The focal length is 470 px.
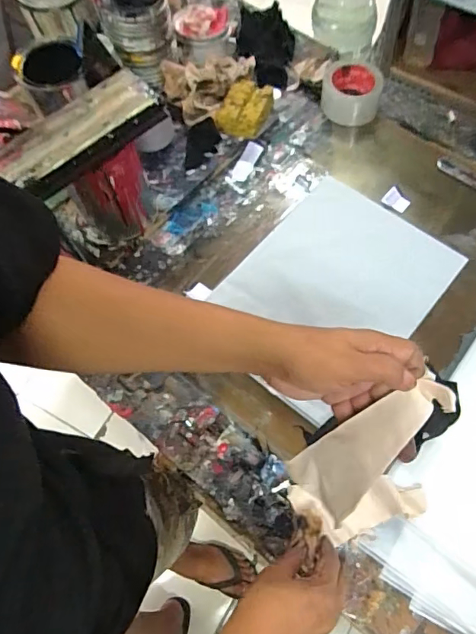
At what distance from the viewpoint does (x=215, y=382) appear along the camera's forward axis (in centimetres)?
66.0

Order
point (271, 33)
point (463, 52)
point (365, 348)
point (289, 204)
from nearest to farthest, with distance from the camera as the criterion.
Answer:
point (365, 348) → point (289, 204) → point (271, 33) → point (463, 52)

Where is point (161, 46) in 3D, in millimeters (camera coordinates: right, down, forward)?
(-113, -434, 834)

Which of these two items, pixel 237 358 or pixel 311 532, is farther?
pixel 311 532

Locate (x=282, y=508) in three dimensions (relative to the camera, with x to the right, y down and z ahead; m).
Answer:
(0.060, 0.236, 0.553)

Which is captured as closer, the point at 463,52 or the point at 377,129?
the point at 377,129

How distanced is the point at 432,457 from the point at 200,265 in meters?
0.45

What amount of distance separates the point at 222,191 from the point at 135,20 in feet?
0.94

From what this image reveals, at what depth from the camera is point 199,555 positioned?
1.25 meters

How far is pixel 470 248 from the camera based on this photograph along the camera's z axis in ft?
2.35

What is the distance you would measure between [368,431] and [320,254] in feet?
1.21

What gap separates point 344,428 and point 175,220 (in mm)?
498

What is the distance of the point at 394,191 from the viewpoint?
76.3 centimetres

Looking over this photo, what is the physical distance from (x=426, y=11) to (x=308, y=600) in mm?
1562

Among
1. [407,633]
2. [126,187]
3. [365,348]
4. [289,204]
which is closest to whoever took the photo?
[365,348]

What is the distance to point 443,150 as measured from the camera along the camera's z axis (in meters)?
0.79

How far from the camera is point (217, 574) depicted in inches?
47.23

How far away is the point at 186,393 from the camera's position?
64.9 cm

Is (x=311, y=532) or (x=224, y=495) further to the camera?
(x=224, y=495)

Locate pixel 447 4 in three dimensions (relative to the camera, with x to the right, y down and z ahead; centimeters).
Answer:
(59.9, -86.1, 132.0)

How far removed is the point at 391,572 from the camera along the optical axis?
1.677 ft

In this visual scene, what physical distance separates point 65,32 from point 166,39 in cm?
15.1

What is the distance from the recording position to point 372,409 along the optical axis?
377mm
